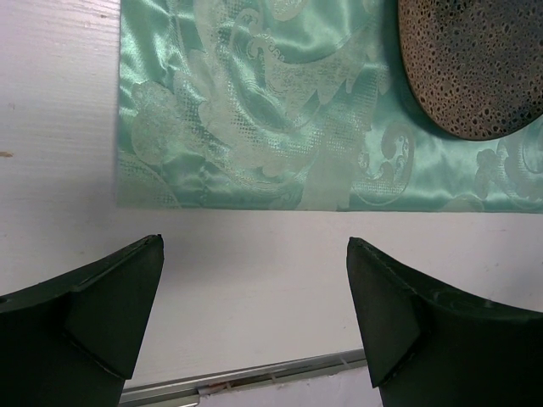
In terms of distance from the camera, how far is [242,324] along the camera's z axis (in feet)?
1.038

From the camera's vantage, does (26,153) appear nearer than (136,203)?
Yes

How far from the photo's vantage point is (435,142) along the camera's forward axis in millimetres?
309

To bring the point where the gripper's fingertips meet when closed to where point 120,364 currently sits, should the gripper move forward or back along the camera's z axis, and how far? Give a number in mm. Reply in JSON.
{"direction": "back", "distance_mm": 41}

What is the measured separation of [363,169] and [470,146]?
12.5 centimetres

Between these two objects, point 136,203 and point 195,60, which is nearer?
point 195,60

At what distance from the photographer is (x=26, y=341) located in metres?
0.067

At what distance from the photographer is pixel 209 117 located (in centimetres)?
23.0

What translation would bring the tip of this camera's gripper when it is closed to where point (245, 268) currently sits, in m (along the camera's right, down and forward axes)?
(-0.012, 0.037, 0.143)

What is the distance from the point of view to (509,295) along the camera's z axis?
46.7cm

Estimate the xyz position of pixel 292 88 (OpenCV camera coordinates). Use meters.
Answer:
(0.020, -0.086, 0.243)

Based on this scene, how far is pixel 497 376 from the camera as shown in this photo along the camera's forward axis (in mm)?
56

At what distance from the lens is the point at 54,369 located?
0.076m

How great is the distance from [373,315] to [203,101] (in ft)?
0.573

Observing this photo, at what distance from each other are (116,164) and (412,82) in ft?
0.744

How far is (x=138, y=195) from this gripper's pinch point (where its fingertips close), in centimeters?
12.2

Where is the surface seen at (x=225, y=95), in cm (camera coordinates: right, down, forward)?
(-2.7, -7.6, 22.8)

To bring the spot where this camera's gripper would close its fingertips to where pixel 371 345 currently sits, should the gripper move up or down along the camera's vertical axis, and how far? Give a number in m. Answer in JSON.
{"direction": "down", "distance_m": 0.031}

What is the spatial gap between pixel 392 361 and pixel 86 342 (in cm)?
8.5

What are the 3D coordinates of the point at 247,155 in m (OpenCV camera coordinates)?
(-0.013, -0.038, 0.249)

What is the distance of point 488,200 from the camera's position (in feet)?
1.200

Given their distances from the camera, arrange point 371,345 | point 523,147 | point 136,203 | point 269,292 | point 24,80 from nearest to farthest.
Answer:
1. point 371,345
2. point 24,80
3. point 136,203
4. point 269,292
5. point 523,147

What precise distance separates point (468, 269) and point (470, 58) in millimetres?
252

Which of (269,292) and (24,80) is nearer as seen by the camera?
(24,80)

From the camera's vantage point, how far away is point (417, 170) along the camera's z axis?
1.024ft

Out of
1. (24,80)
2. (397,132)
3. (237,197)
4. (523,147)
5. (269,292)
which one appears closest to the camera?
(24,80)

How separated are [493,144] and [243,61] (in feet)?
0.903
